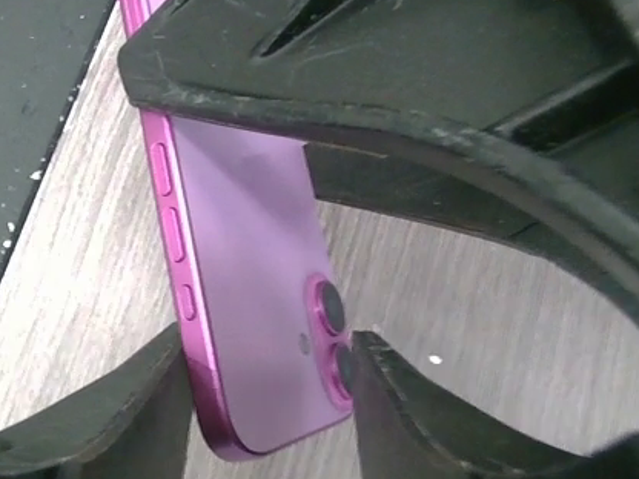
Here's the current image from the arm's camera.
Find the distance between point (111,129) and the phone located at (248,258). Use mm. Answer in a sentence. The distance separating point (111,129) and the phone located at (248,258) is roughly 147 millimetres.
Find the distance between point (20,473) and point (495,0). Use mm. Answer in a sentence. The distance separating point (20,473) and point (495,0) is roughly 82 millimetres.
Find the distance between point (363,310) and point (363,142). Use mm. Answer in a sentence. The distance separating point (363,310) and point (363,142) is roughly 186 millimetres.
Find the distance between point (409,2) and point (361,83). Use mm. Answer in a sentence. The distance separating point (409,2) and point (361,83) is roughly 14 millimetres.
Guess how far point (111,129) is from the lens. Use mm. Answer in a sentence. From the viewpoint of this photo, point (111,129) is 256 millimetres away.
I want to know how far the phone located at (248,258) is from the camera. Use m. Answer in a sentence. Along the camera's viewing axis, the phone located at (248,258) is 0.140 metres out.
